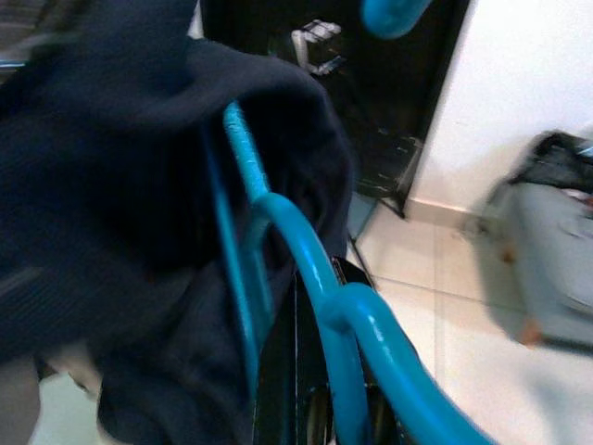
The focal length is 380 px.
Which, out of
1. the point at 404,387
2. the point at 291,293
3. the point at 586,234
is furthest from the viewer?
the point at 586,234

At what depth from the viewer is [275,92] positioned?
0.118m

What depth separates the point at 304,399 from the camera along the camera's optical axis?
6.5cm

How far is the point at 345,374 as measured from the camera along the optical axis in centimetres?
6.5

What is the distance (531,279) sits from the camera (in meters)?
0.957

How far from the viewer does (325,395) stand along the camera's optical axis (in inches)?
2.58

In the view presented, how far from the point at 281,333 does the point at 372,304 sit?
2.3cm

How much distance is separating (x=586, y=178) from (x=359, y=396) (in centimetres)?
118.4

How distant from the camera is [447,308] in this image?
110.2 centimetres

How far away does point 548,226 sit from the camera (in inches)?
36.57

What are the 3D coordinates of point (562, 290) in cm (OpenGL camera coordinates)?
(61.1, -16.3, -84.5)

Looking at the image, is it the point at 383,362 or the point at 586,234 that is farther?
the point at 586,234

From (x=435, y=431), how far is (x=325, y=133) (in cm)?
10.1

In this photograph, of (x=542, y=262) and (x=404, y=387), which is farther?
(x=542, y=262)

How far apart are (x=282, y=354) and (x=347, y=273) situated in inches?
1.05

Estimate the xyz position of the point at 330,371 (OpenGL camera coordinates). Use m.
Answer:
(0.006, -0.027, -0.066)

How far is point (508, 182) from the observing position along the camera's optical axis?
42.06 inches
